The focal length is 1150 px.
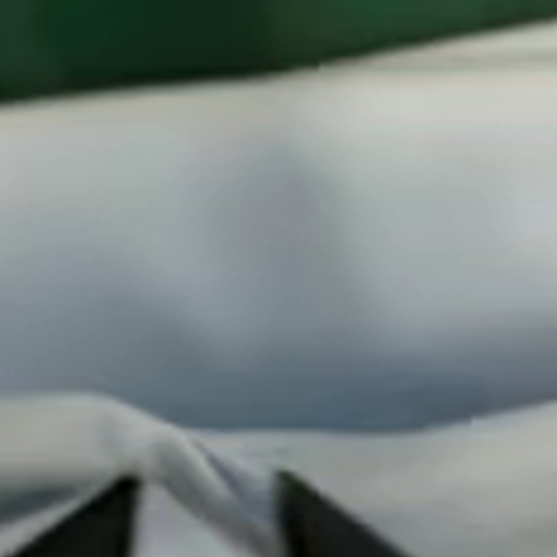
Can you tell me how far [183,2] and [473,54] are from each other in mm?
63

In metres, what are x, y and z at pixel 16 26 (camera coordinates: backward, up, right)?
(-0.218, 0.048, -0.050)

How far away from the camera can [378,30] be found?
9.42 inches

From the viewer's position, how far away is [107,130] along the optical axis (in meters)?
0.220

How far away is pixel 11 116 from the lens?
21.6cm

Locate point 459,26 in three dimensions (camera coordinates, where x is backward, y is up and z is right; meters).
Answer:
(-0.245, 0.053, 0.038)

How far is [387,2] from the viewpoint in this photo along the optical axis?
23.9 centimetres

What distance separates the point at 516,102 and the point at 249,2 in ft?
0.192

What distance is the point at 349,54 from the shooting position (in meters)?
0.238

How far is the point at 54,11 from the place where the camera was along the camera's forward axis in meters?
0.220

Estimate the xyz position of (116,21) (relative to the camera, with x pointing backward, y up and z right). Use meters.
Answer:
(-0.224, 0.050, -0.032)

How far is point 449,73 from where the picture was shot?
237mm

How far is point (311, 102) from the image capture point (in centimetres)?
23.0

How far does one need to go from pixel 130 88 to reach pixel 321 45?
4.0 centimetres

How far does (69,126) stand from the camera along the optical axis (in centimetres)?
21.8
